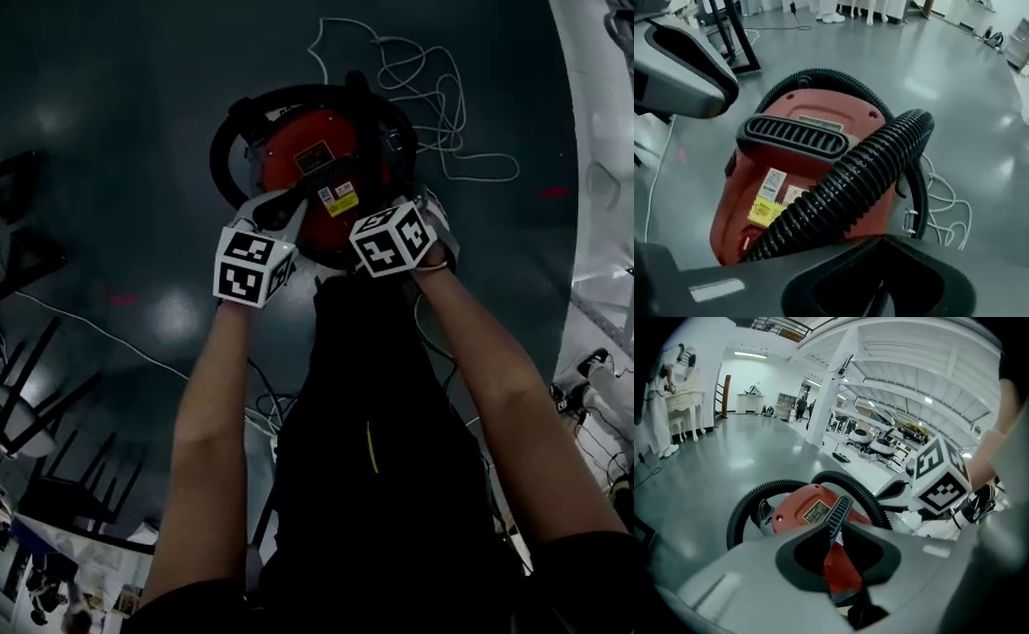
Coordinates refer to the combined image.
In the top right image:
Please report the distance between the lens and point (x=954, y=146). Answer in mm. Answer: About 625 millimeters from the camera.
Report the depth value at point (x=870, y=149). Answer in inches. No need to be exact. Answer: Point (x=870, y=149) sits about 4 inches away.
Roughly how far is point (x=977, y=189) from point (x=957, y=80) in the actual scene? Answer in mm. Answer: Just about 1004 millimeters.
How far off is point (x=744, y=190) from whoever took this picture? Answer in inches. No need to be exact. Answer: I'd estimate 7 inches.
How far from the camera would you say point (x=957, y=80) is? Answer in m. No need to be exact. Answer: 0.94 meters.
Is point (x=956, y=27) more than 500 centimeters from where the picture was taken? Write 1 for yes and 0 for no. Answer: 0
